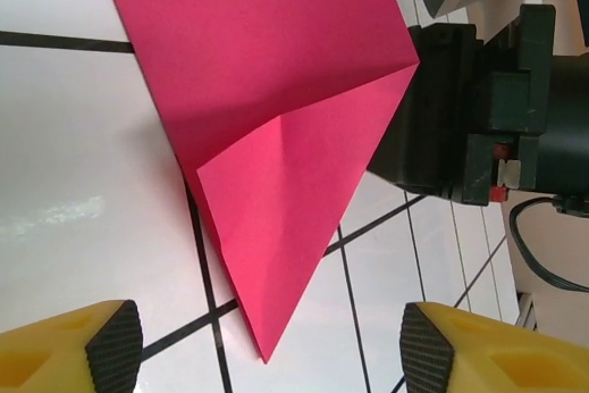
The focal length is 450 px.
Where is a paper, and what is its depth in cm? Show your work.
Location: (255, 1)
Edges: (163, 124), (404, 27)
Size in pixels = √((404 − 163)² + (124 − 27)²) = 260 px
Real size ≈ 9.4 cm
Depth = focal length × real size ÷ size in pixels = 450 × 9.4 ÷ 260 = 16.3 cm
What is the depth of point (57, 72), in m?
0.133
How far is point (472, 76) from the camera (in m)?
0.167
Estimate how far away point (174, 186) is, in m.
0.161
